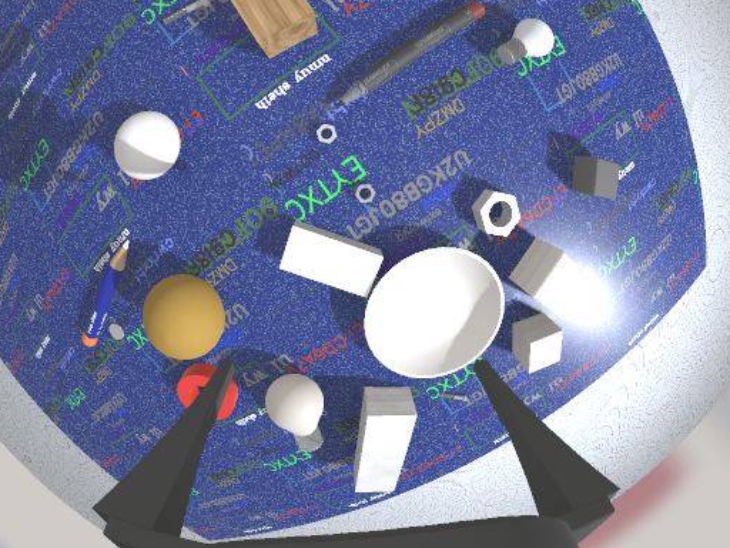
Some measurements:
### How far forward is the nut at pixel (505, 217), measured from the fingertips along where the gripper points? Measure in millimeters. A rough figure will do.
Approximately 131 mm.

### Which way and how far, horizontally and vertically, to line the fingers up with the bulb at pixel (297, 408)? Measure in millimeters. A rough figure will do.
The move is 39 mm left and 114 mm down.

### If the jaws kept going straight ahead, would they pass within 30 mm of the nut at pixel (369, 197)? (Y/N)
N

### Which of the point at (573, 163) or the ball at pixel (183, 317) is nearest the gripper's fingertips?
Should be the ball at pixel (183, 317).

